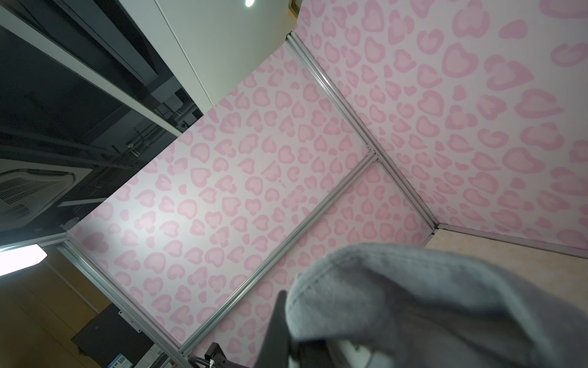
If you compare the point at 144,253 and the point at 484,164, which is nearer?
the point at 484,164

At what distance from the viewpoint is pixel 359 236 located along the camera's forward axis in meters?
0.866

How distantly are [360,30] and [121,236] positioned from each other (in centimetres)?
99.1

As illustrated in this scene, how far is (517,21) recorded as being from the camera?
34.9 cm

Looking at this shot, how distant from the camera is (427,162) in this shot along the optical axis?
71.3 cm

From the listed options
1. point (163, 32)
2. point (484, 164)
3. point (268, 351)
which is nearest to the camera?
point (268, 351)

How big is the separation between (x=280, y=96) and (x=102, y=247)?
0.813m

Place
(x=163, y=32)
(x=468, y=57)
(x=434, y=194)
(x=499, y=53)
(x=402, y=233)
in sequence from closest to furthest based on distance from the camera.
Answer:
(x=499, y=53), (x=468, y=57), (x=434, y=194), (x=402, y=233), (x=163, y=32)

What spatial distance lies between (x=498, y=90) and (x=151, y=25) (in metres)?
2.192

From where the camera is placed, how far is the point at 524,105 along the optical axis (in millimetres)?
410

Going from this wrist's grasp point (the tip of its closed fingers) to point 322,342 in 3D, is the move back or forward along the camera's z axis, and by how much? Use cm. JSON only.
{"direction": "back", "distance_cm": 2.8}

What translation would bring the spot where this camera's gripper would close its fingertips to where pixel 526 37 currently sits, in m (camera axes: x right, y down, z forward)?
(0.402, -0.287, 0.258)

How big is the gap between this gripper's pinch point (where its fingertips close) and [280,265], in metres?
0.758

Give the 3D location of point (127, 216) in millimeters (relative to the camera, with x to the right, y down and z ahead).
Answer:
(-581, 105, 725)

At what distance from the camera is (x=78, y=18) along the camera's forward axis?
64.91 inches

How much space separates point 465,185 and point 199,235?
0.916 meters

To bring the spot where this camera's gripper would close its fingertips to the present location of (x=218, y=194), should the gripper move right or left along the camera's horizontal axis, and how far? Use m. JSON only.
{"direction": "left", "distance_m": 0.280}

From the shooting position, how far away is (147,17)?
1558 millimetres

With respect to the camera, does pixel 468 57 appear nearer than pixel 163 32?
Yes

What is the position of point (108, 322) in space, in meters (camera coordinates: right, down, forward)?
(-0.750, 0.521, 0.835)

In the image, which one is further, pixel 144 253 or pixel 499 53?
pixel 144 253

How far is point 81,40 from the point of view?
2.086 metres

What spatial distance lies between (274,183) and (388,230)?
0.523m

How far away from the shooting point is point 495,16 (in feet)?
1.199

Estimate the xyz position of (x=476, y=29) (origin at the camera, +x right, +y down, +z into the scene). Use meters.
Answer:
(0.355, -0.281, 0.396)

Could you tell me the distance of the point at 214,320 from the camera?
733 mm

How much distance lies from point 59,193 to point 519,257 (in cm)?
365.7
